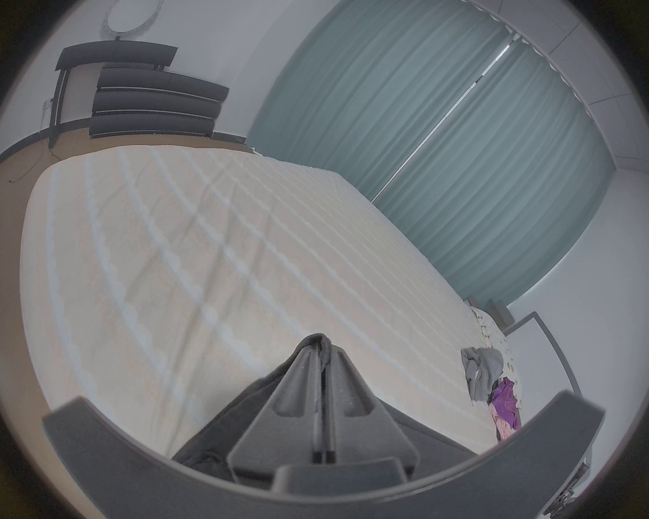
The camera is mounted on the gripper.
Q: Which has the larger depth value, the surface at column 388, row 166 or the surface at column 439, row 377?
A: surface at column 388, row 166
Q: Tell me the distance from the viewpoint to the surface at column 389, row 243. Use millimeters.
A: 768
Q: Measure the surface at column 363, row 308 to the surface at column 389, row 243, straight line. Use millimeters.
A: 506
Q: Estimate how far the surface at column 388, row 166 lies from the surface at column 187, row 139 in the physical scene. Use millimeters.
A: 1806
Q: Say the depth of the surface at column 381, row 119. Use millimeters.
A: 1151
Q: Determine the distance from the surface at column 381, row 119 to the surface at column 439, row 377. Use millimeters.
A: 1661
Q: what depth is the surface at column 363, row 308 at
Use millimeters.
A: 346
